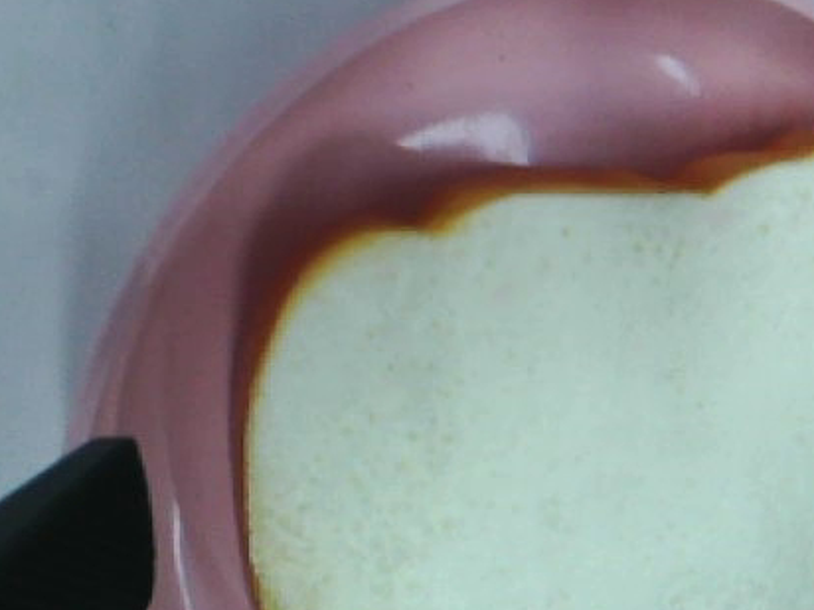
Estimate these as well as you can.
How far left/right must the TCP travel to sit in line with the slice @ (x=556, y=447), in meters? right: 0.013 meters
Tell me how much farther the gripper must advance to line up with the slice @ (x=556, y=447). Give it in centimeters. 5.7 centimeters
